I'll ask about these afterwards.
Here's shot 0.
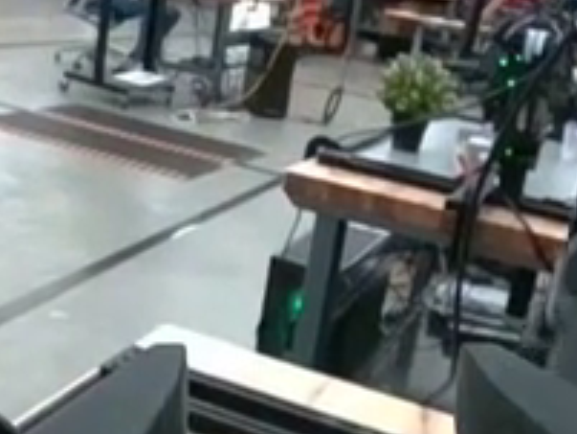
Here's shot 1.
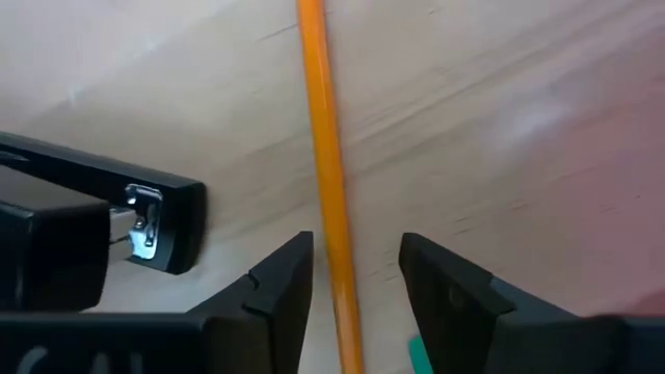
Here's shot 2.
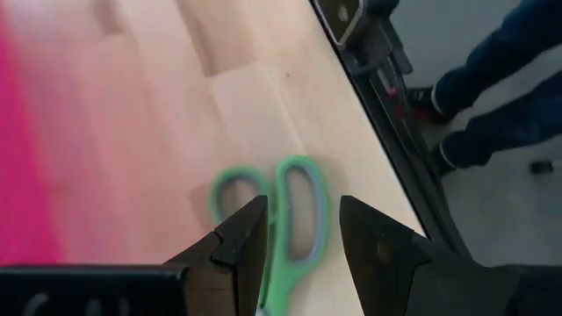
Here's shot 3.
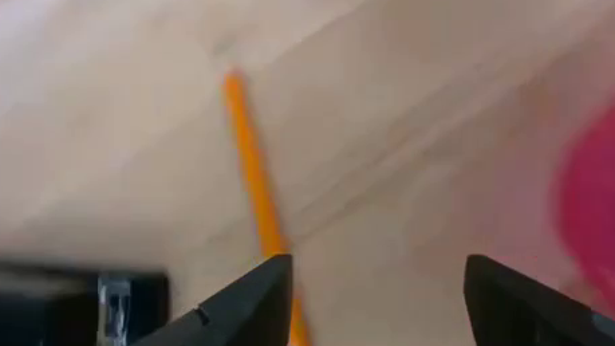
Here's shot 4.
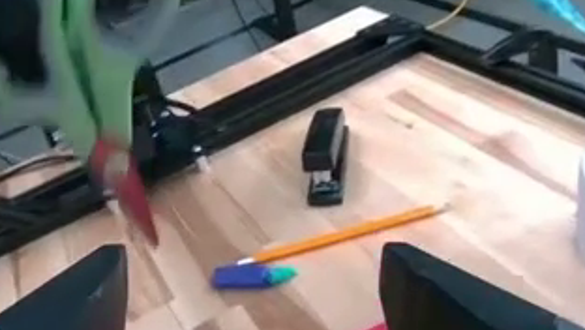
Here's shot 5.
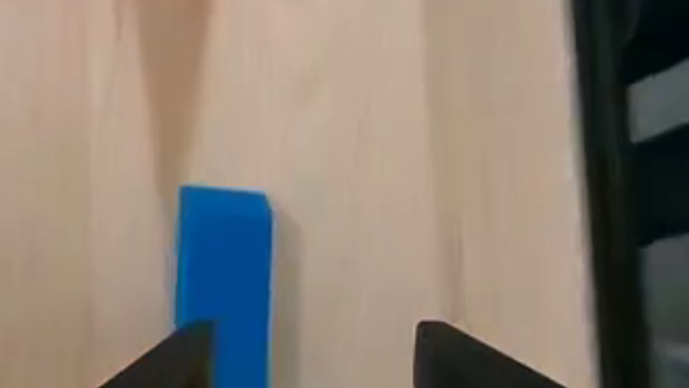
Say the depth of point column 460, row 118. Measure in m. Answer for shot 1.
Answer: 0.10 metres
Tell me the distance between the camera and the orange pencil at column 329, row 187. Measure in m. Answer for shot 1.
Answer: 0.10 metres
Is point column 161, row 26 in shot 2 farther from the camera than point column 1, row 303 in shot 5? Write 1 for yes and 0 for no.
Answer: 1
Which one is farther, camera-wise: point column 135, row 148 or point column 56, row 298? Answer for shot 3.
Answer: point column 135, row 148
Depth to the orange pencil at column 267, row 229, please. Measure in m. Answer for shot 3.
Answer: 0.17 metres
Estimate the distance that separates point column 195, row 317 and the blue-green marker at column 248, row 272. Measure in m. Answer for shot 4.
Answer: 0.06 metres
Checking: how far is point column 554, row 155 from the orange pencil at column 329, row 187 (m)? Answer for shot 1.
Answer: 0.06 metres
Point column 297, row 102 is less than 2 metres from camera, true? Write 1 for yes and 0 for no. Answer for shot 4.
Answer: 1
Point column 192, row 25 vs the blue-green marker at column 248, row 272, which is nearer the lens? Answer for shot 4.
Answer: the blue-green marker at column 248, row 272
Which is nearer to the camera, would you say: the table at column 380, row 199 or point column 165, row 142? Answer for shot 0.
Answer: the table at column 380, row 199
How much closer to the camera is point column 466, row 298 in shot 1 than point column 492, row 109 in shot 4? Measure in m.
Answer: 0.57 metres
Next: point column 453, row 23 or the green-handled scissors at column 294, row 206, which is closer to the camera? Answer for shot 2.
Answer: the green-handled scissors at column 294, row 206
